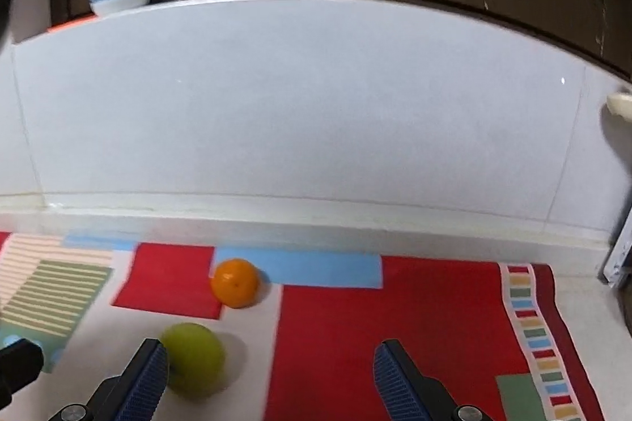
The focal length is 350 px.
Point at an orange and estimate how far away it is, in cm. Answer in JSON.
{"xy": [236, 278], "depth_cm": 27.8}
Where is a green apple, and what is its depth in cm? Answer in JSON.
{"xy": [195, 349], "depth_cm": 20.4}
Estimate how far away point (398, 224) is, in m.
0.318
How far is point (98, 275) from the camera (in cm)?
32.2
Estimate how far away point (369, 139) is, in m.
0.287
